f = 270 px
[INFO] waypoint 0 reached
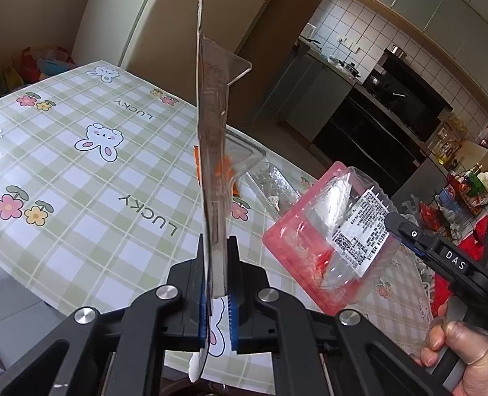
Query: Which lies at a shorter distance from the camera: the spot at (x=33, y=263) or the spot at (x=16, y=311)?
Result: spot at (x=33, y=263)
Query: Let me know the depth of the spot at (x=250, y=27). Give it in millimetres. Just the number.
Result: 916
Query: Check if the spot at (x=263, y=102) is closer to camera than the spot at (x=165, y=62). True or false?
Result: False.
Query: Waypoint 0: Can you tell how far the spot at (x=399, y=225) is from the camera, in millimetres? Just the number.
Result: 232
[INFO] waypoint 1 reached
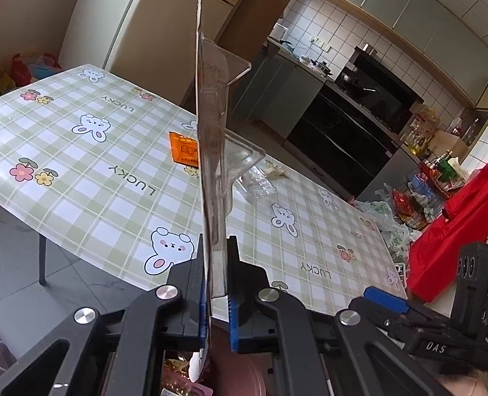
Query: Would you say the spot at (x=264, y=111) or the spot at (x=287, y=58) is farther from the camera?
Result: spot at (x=264, y=111)
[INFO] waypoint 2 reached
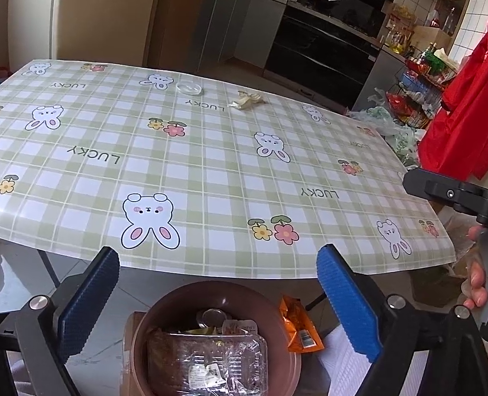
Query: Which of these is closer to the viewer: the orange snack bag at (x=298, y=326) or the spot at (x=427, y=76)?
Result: orange snack bag at (x=298, y=326)
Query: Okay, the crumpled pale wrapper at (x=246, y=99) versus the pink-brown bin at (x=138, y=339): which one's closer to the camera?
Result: pink-brown bin
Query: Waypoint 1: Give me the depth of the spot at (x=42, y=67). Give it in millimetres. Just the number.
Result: 781
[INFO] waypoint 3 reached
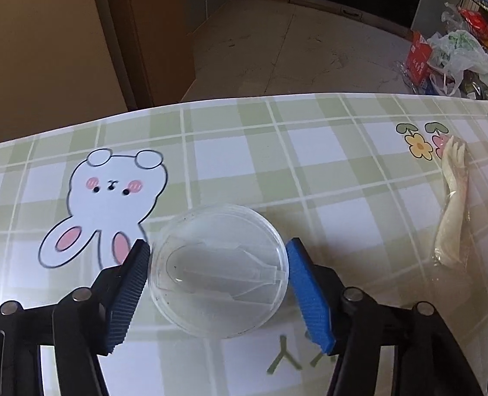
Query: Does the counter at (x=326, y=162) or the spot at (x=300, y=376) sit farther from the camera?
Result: counter at (x=326, y=162)
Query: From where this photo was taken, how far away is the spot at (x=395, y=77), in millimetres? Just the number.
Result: 1114
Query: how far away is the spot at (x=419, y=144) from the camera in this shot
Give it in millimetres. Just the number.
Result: 182
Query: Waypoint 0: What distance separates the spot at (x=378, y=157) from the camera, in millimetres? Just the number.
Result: 2145
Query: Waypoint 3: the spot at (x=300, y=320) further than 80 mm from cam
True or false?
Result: True.
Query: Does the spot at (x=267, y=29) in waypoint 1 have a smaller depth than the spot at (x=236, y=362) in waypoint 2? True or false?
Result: False.
